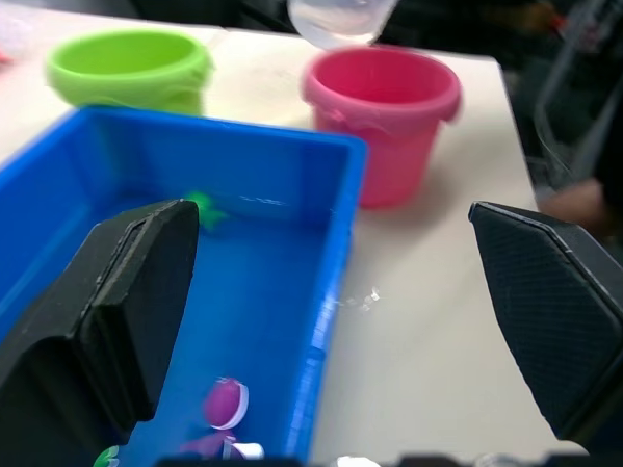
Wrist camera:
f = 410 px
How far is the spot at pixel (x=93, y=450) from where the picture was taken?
around 6.2 cm
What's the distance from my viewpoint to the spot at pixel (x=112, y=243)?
around 6.6 cm
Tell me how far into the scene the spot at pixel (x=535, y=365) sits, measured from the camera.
around 7.3 cm
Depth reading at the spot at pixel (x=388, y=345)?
around 22.9 cm
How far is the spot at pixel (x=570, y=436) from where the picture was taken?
around 6.5 cm
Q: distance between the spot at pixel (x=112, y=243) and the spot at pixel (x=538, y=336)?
around 7.5 cm
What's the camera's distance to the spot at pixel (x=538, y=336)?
around 7.2 cm
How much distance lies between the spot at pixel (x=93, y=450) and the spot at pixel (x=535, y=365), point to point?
around 7.6 cm
